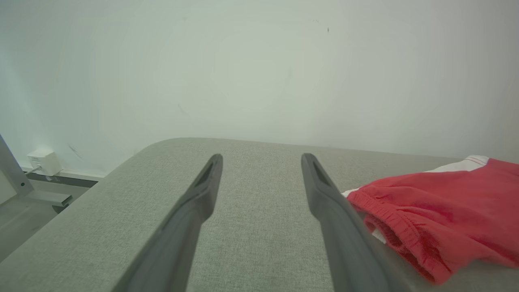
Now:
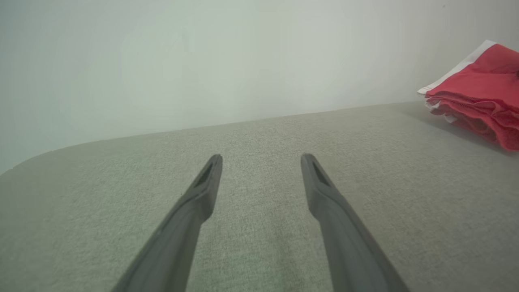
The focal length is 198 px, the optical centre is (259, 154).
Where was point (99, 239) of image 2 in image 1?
[237, 208]
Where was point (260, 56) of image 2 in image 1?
[347, 95]
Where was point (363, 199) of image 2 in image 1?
hidden
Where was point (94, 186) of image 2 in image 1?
[225, 173]
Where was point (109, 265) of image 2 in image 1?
[247, 226]
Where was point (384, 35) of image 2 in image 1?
[472, 93]
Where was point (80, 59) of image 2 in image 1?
[210, 76]
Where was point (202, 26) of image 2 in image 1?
[306, 66]
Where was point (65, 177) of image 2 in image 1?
[201, 162]
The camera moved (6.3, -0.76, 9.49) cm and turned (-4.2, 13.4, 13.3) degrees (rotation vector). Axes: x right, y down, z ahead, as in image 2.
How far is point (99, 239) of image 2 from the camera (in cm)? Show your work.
Match in image 1: (237, 208)
Lens distortion: too large to triangulate
Depth: about 16.4 cm
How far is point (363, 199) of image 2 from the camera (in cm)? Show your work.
Match in image 1: hidden, so can't triangulate
Depth: about 18.4 cm
